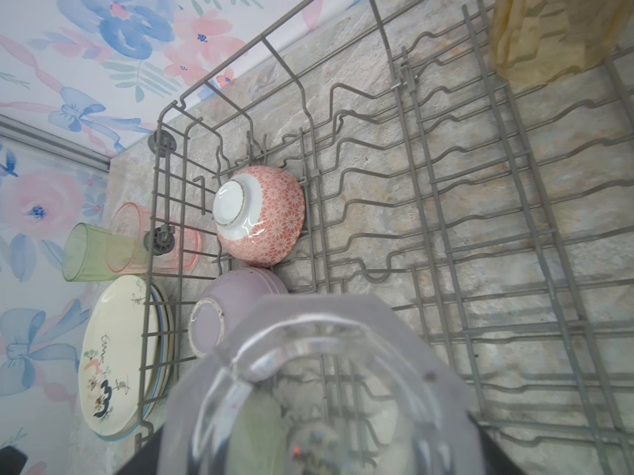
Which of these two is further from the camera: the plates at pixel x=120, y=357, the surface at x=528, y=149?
The plates at pixel x=120, y=357

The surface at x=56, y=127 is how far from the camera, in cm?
54.8 cm

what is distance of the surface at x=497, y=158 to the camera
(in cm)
21.6 cm

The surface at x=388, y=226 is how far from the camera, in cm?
25.4 cm

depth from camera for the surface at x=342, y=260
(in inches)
10.7 in

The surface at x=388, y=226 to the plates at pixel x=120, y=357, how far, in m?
0.424 m

